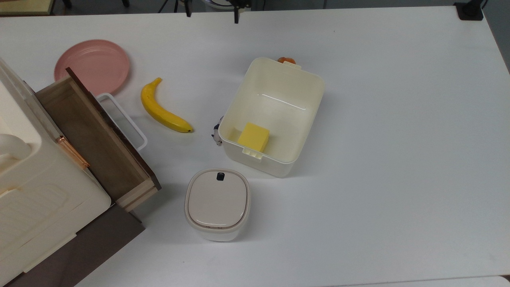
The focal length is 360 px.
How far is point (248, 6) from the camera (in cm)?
63.4
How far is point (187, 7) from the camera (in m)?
0.660
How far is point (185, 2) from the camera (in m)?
0.649
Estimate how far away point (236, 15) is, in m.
0.659
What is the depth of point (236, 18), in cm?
66.6
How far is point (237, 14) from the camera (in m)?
0.663
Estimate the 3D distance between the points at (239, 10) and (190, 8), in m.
0.096
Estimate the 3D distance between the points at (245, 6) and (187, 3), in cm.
10.9
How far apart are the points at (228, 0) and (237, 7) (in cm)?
2.3
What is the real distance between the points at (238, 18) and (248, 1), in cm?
5.4
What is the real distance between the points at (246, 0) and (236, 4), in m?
0.023
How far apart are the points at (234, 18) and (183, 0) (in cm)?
9.8
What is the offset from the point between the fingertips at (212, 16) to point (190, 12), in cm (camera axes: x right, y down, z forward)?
-4.2, -0.4, -0.5
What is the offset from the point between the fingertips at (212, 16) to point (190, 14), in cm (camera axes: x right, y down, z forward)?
-4.2, -0.1, -0.7
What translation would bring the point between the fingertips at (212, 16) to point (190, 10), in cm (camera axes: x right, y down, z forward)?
-4.2, -0.7, -1.1
